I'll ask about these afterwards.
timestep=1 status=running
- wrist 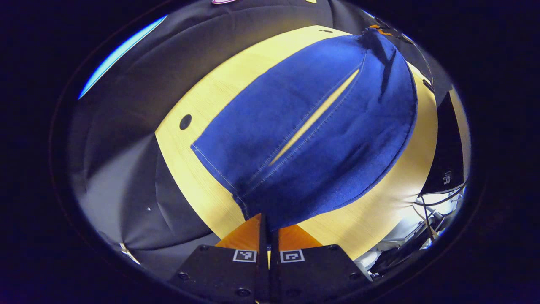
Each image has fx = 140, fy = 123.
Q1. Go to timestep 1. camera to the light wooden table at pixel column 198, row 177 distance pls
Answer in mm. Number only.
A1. 275

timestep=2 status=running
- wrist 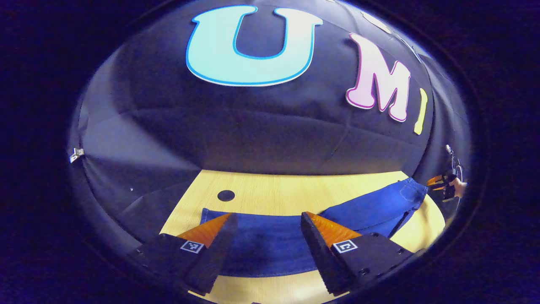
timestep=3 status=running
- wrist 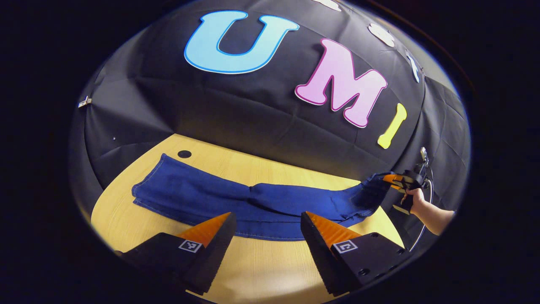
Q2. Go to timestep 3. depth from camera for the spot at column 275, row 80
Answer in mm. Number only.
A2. 359

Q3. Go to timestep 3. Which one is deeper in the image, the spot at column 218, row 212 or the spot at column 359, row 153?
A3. spot at column 359, row 153

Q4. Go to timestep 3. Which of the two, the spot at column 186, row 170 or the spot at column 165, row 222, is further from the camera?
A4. spot at column 186, row 170

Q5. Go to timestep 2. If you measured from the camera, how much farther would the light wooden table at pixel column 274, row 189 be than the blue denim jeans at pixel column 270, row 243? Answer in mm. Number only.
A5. 142

